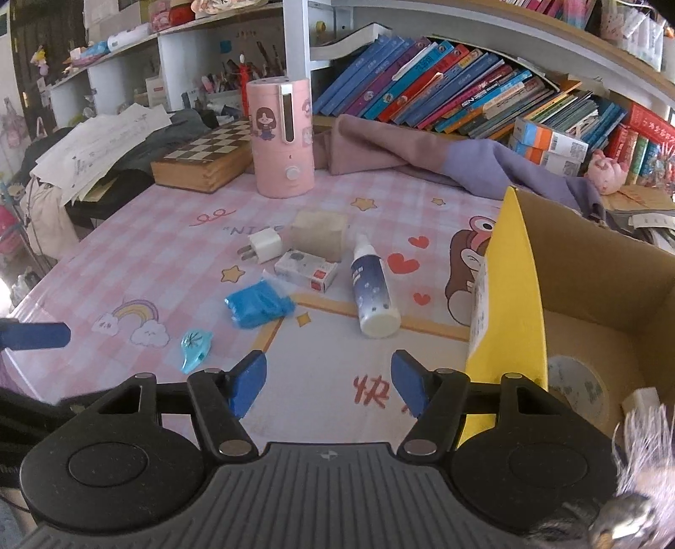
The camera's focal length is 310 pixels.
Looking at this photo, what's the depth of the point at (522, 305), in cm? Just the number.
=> 14.7
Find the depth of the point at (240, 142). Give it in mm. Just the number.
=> 491
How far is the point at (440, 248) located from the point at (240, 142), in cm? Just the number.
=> 37.3
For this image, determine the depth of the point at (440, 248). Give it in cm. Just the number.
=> 35.1
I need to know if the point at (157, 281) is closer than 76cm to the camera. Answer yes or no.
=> yes
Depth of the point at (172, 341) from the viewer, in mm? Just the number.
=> 260
